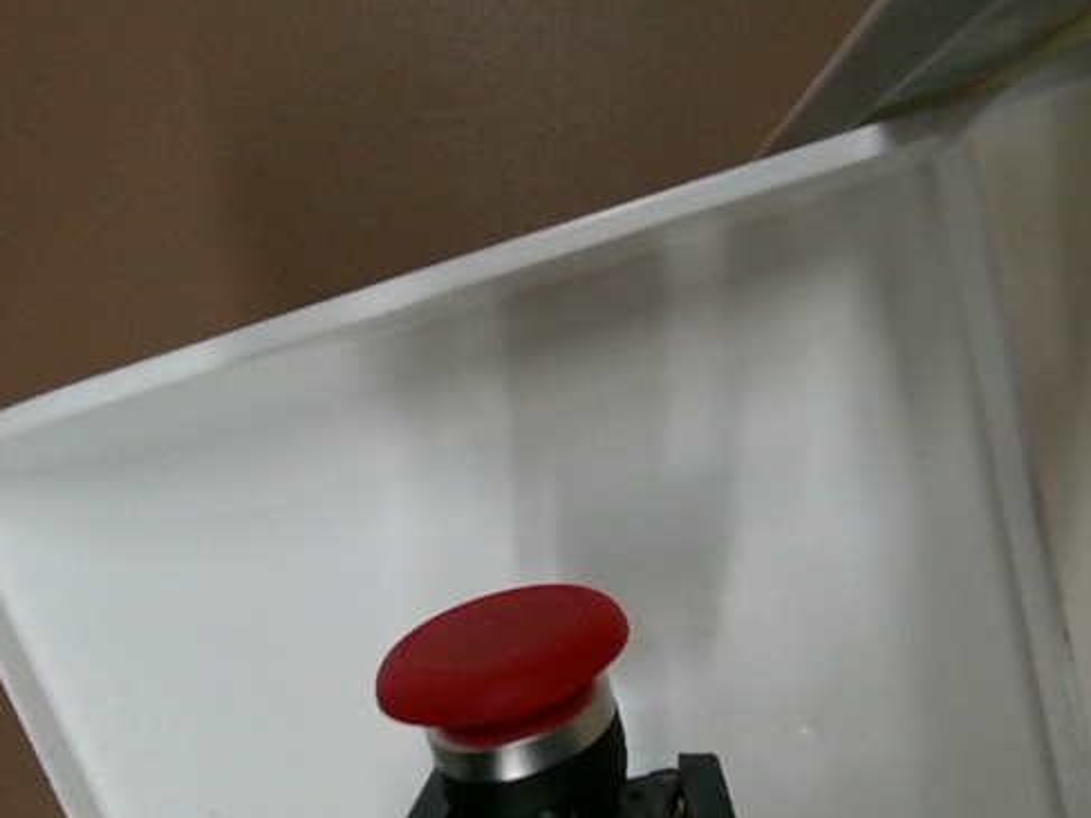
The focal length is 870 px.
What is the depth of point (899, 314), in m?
0.199
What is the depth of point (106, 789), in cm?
22.4
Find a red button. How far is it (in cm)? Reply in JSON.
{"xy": [505, 666], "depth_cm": 12.9}
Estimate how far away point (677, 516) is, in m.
0.209
